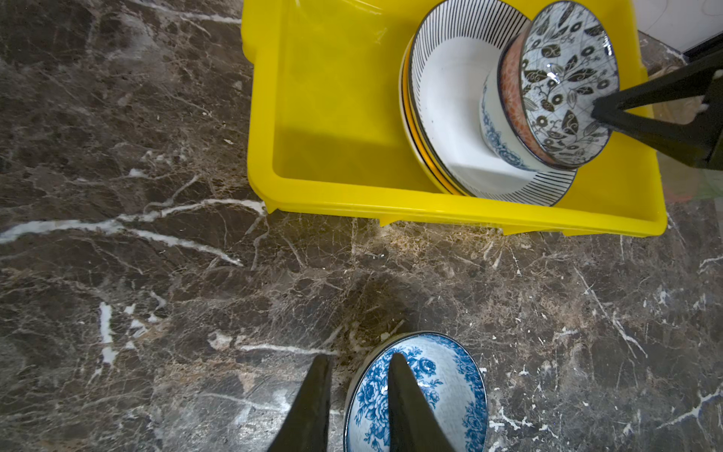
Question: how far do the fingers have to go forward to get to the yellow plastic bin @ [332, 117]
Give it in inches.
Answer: The axial distance from the jaws to the yellow plastic bin @ [332, 117] is 7.8in.

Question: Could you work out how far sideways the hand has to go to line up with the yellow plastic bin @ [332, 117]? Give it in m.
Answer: Measured left/right from the fingertips, the yellow plastic bin @ [332, 117] sits 0.021m to the left.

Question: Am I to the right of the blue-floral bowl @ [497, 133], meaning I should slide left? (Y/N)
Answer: N.

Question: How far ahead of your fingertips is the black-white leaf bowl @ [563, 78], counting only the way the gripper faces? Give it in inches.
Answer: The forward distance from the fingertips along the approach axis to the black-white leaf bowl @ [563, 78] is 8.1in.

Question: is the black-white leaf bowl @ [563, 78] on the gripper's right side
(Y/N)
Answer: Y.

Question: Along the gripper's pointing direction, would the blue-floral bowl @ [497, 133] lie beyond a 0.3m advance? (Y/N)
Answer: N.

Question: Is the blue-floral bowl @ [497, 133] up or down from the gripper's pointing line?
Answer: For pointing at the blue-floral bowl @ [497, 133], the required vertical shift in the gripper's own frame is up.

